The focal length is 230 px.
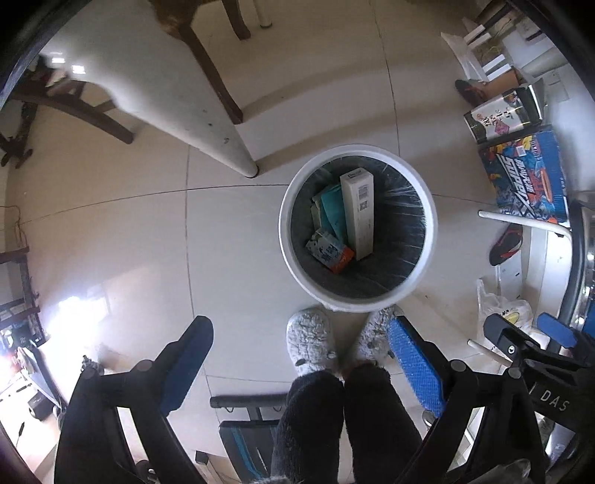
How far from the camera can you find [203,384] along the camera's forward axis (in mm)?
602

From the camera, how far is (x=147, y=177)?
0.52m

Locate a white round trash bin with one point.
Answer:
[294, 257]

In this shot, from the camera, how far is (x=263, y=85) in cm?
49.2

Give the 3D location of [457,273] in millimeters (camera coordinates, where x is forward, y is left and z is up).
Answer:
(585, -484, -65)

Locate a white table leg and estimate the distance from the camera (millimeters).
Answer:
[208,127], 201 millimeters

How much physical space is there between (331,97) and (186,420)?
3.919 ft

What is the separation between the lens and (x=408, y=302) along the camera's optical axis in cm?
58.7

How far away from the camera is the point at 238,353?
1.937ft

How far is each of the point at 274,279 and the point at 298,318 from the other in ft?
0.37

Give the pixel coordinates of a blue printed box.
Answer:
[528,179]

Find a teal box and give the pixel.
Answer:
[333,214]

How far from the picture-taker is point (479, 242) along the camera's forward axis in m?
0.57

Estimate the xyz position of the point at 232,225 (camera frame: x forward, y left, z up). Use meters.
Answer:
(0.541, 0.168, 0.067)

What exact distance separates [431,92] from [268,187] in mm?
604

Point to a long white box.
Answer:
(358, 216)

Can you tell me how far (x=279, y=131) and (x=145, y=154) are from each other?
1.307 feet

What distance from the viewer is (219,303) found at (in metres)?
0.57

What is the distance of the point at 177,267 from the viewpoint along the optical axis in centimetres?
55.2
